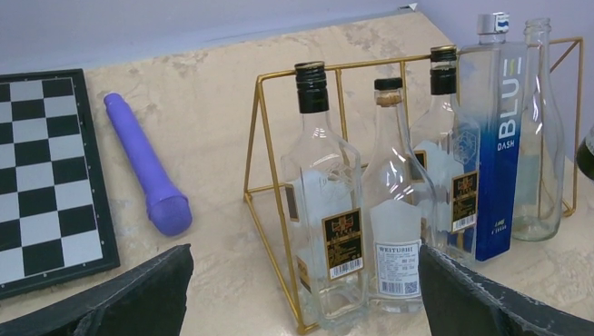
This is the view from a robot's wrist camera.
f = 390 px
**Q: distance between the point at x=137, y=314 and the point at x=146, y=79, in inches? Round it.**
approx. 23 inches

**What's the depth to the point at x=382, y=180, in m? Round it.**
approx. 0.40 metres

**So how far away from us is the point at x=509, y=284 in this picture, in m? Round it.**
approx. 0.53 metres

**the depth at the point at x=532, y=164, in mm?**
approx. 510 millimetres

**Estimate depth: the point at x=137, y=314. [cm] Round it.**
approx. 10 centimetres

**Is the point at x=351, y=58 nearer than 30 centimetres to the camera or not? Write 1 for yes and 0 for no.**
0

